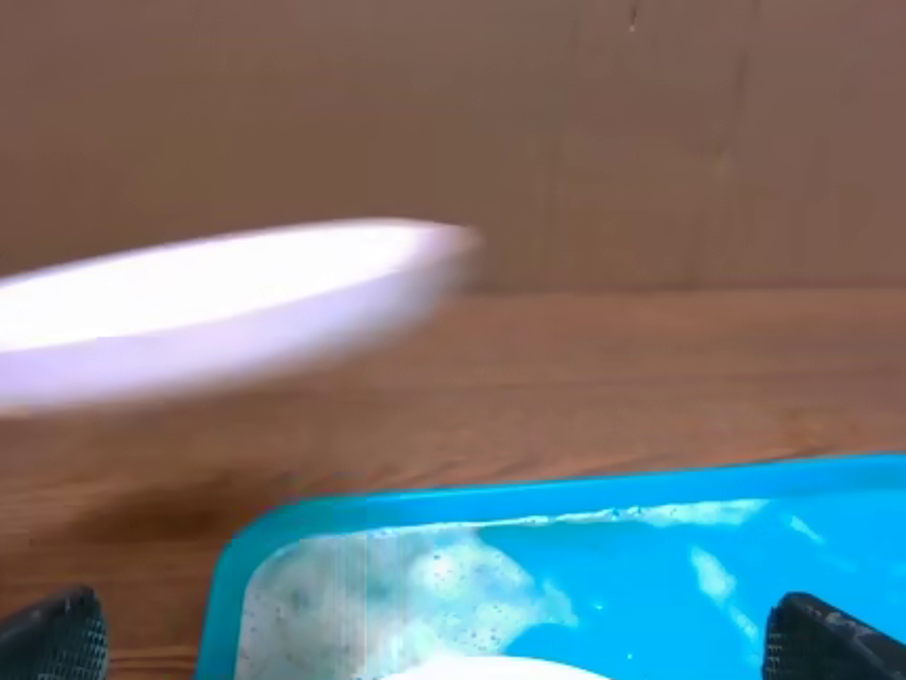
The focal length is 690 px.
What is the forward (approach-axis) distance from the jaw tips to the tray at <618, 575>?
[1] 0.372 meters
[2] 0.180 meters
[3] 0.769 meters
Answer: 2
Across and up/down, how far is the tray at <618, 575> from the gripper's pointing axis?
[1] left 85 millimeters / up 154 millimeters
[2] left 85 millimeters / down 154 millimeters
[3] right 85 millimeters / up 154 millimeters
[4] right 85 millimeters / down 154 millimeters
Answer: 4
